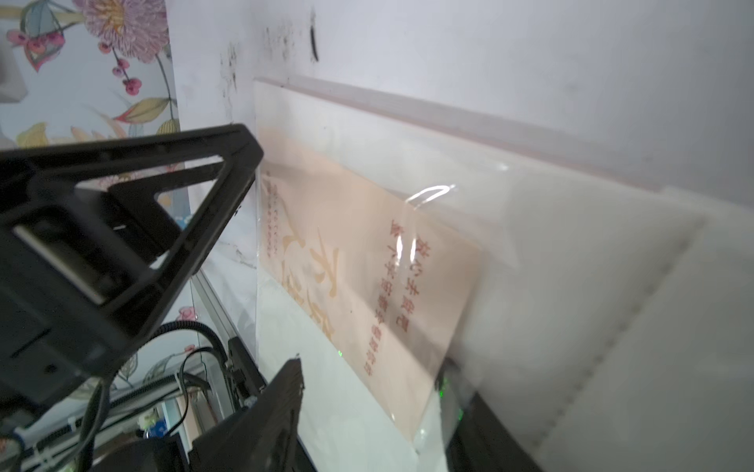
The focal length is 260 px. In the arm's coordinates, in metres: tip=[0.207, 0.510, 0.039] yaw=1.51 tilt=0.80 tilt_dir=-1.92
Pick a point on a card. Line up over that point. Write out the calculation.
Card: pixel (366, 286)
Where the gripper would land: (398, 353)
Offset right in the image ≈ -0.017 m
Offset up in the image ≈ 0.022 m
Image right, in the arm's axes = (cos(yaw), sin(yaw)) = (cos(1.51), sin(1.51)) = (0.061, 0.998)
Image up, in the arm's axes = (-sin(yaw), cos(yaw)) = (-0.998, 0.061)
Move = offset right × image right + offset up × image up = -0.017 × (0.061, 0.998) + 0.022 × (-0.998, 0.061) = (-0.023, -0.016) m
New position = tip + move = (0.207, 0.510) + (-0.023, -0.016) = (0.184, 0.494) m
Length of the move = √((-0.023)² + (-0.016)²) = 0.028 m
Lined up already (within 0.02 m)? 0.028 ≥ 0.02, so no
